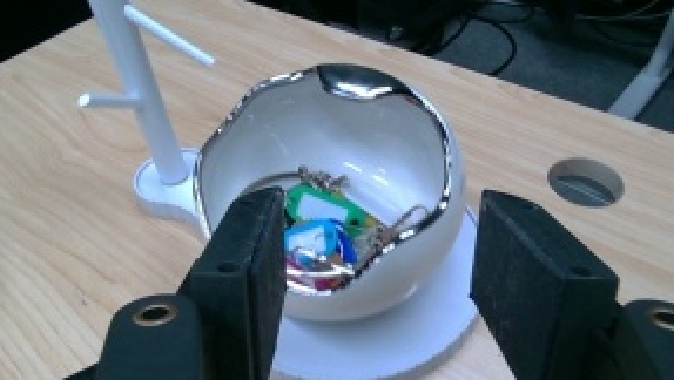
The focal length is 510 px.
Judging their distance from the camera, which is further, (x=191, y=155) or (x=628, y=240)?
(x=191, y=155)

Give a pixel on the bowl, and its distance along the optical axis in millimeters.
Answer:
[332,184], 303 millimeters

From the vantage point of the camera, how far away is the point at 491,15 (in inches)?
72.06

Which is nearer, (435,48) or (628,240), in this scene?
(628,240)

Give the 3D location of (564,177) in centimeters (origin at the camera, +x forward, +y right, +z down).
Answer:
(37.4, 16.7, -0.9)

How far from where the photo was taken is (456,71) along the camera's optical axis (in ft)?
1.510

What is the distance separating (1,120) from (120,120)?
117 mm

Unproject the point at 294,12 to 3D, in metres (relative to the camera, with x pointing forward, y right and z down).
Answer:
(1.638, -0.133, -0.558)

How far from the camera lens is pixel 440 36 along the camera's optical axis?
1737 mm

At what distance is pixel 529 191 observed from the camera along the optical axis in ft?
1.151

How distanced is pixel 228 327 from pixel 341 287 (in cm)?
14.8

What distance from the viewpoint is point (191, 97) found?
18.26 inches

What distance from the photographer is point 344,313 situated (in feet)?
0.778

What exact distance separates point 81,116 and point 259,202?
423 mm

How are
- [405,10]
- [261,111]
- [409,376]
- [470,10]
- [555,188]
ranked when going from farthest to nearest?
[470,10], [405,10], [555,188], [261,111], [409,376]

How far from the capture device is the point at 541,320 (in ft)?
0.250

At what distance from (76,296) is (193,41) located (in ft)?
1.026

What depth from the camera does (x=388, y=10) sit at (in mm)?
1671
